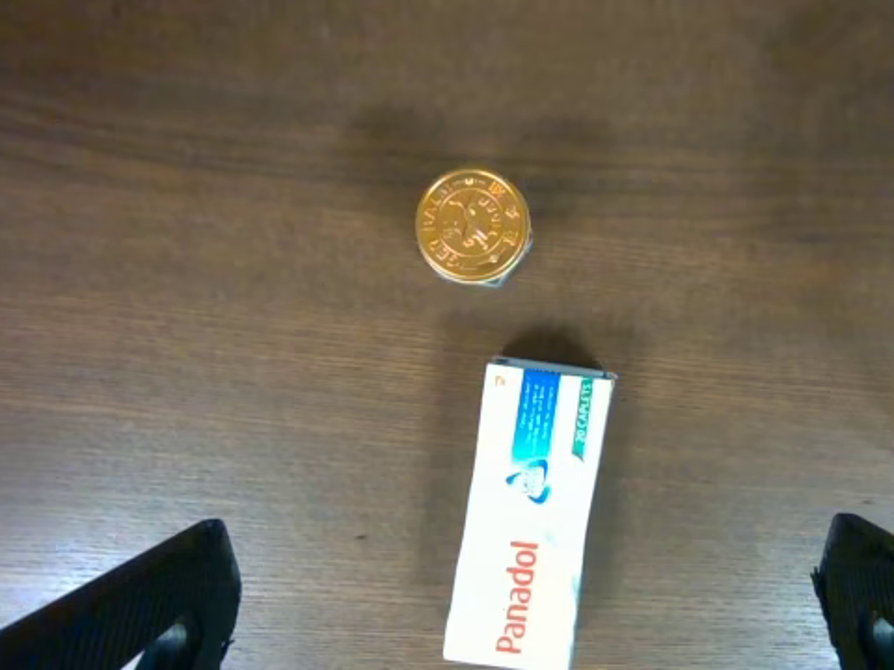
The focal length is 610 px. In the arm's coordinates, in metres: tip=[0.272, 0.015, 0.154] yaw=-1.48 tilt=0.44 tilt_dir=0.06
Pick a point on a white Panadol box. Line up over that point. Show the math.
White Panadol box: at (542, 417)
Spot straight below the gripper: (527, 422)
Error right in the picture: about 0.006 m
Error up in the picture: about 0.001 m
Picture right, in the arm's axes = (cos(yaw), sin(yaw)) = (cos(-1.48), sin(-1.48)) = (0.091, -0.996)
Picture up, in the arm's axes = (-sin(yaw), cos(yaw)) = (0.996, 0.091)
Move = error right * picture right + error up * picture up = 0.006 * (0.091, -0.996) + 0.001 * (0.996, 0.091) = (0.002, -0.006) m
Goal = tip + move = (0.272, 0.015) + (0.002, -0.006) = (0.274, 0.009) m
Length of the move = sqrt(0.002^2 + (-0.006)^2) = 0.006 m
Lined up to begin with (within 0.02 m)? 0.006 < 0.02, so yes
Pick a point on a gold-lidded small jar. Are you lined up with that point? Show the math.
Gold-lidded small jar: at (472, 211)
Spot straight below the gripper: (527, 422)
Error right in the picture: about -0.019 m
Error up in the picture: about 0.075 m
Picture right, in the arm's axes = (cos(yaw), sin(yaw)) = (cos(-1.48), sin(-1.48)) = (0.091, -0.996)
Picture up, in the arm's axes = (-sin(yaw), cos(yaw)) = (0.996, 0.091)
Move = error right * picture right + error up * picture up = -0.019 * (0.091, -0.996) + 0.075 * (0.996, 0.091) = (0.073, 0.026) m
Goal = tip + move = (0.272, 0.015) + (0.073, 0.026) = (0.345, 0.041) m
Length of the move = sqrt(0.073^2 + 0.026^2) = 0.077 m
Lined up (within 0.02 m)? 0.077 >= 0.02, so no
